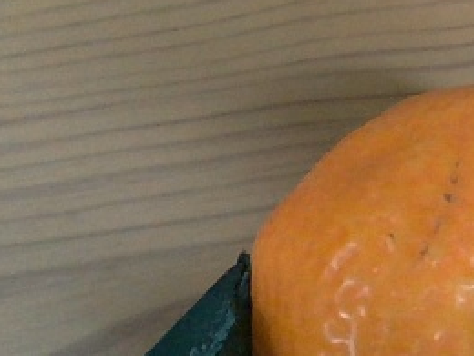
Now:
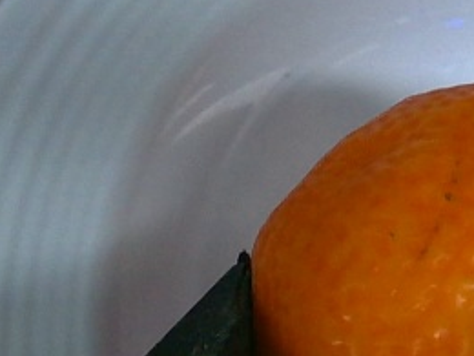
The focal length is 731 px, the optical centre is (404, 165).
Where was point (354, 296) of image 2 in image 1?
moved
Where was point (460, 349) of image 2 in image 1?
moved
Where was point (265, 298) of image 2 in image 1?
on the gripper
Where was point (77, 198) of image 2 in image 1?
out of view
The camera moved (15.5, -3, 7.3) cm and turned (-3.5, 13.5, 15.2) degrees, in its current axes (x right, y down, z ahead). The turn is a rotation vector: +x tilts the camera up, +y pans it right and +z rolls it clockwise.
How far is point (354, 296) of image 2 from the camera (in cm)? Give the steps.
In image 1: it moved, so can't triangulate
Estimated depth ≈ 8.2 cm
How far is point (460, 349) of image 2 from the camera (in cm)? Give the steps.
In image 1: it moved, so can't triangulate
Estimated depth ≈ 7.9 cm
